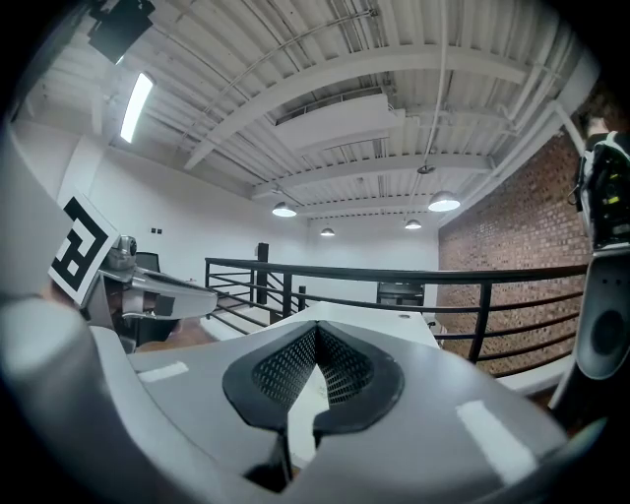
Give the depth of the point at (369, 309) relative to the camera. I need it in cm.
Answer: 79.0
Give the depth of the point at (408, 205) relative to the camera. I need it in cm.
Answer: 372.6
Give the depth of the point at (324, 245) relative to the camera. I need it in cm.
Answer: 647.8
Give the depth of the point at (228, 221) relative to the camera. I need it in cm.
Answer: 346.3
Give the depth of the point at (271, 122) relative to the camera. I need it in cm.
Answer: 182.3
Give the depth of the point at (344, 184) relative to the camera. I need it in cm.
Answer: 375.7
